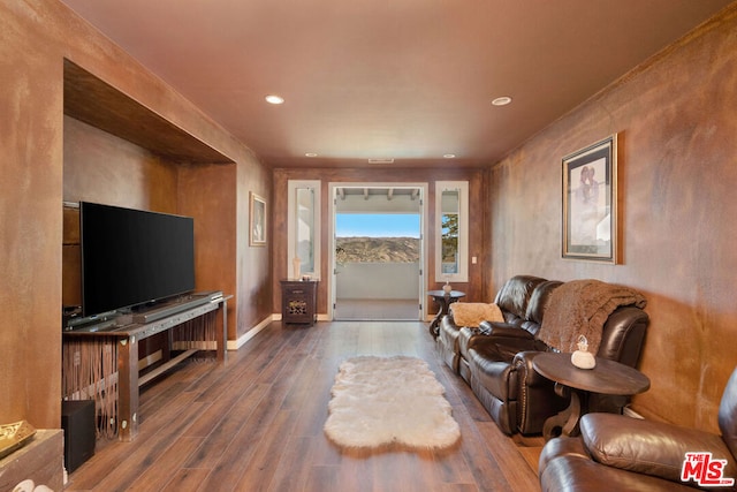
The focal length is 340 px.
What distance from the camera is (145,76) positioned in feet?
8.23

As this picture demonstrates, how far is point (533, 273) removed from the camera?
4102 millimetres

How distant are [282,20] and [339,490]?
8.68 ft

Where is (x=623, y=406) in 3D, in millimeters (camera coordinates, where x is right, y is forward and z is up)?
(1674, 2219, -1051)

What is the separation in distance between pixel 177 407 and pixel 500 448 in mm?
2483

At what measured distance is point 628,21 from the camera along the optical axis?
1.94 meters

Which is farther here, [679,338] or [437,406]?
[437,406]

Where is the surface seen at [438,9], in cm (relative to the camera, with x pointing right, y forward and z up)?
(38, 186, 130)

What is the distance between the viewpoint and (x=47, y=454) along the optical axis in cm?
164

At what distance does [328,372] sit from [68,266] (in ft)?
7.88

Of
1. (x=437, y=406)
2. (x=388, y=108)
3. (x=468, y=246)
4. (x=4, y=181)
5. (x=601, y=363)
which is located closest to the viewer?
(x=4, y=181)

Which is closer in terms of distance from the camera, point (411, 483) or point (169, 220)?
point (411, 483)

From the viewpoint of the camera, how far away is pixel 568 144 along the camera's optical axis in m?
3.37

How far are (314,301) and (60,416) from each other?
149 inches

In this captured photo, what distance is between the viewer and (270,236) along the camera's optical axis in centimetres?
573

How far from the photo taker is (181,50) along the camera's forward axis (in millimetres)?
2258

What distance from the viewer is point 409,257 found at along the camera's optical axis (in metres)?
9.00

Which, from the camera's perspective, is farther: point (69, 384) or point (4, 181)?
point (69, 384)

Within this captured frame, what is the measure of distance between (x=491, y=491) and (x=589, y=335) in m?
1.19

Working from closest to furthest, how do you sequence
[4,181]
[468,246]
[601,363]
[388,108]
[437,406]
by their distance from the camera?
1. [4,181]
2. [601,363]
3. [437,406]
4. [388,108]
5. [468,246]

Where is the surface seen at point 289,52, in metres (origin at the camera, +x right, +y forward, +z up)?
(-0.53, 2.27, 1.30)

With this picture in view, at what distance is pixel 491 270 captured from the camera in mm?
5559

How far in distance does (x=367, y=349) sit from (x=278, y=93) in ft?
10.1
